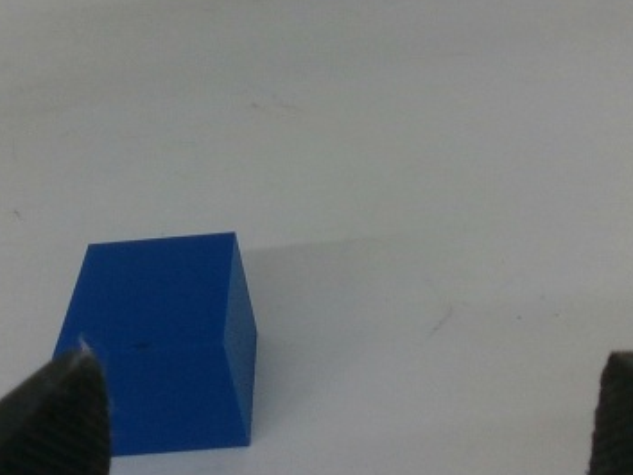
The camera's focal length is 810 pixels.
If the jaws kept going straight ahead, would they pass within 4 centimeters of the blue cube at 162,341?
no
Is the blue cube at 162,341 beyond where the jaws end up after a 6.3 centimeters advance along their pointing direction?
yes
